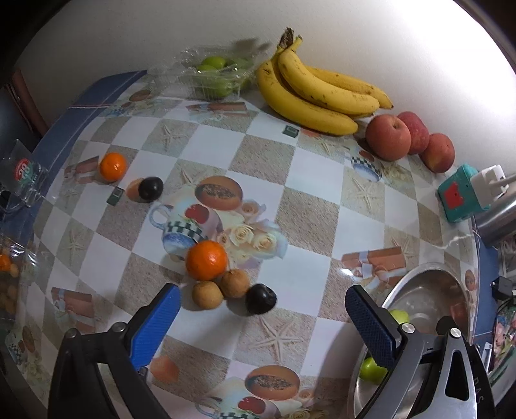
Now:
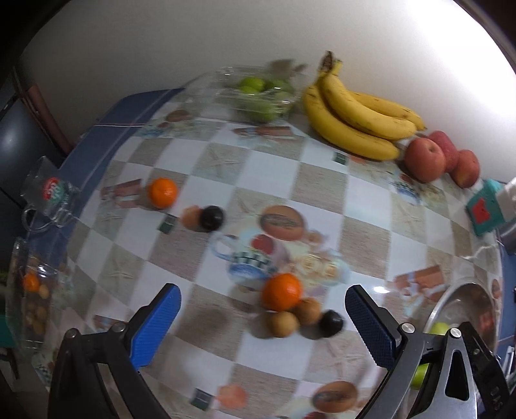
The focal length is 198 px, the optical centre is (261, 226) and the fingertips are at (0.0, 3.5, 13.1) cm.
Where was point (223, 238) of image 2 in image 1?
[161, 208]
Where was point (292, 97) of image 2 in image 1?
[246, 72]
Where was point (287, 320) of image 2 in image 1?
[211, 291]
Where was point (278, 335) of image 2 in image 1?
[204, 307]
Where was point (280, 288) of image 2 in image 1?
[200, 255]
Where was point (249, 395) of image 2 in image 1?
[179, 369]
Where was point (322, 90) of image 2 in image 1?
[278, 64]
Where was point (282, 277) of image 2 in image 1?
[203, 243]
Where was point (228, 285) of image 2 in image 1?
[162, 254]
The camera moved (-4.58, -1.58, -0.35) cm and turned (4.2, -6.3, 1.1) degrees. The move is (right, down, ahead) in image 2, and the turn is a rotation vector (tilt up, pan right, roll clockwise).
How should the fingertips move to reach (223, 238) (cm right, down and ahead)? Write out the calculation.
In image 1: (161, 208)
Lens distortion: too large to triangulate
Estimated depth ≈ 20.7 cm
Right of the camera = (x − centre x) × depth ÷ focal length = (223 − 261) × 20.7 ÷ 198 = -4.0 cm
Down from the camera = (y − centre y) × depth ÷ focal length = (238 − 226) × 20.7 ÷ 198 = 1.3 cm
Offset = (right, down, depth) − fingertips = (-4.0, 1.3, 20.7) − (0.0, 3.5, 13.1) = (-4.0, -2.2, 7.6) cm
Between the fingers? no
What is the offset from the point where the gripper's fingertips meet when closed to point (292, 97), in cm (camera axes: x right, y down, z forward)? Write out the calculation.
In image 1: (246, 72)
Lens distortion: too large to triangulate
Estimated depth ≈ 23.3 cm
Right of the camera ≈ 4.4 cm
Down from the camera ≈ -18.3 cm
Offset = (right, down, depth) − fingertips = (4.4, -18.3, 23.3) − (0.0, 3.5, 13.1) = (4.4, -21.8, 10.2) cm
Between the fingers? no
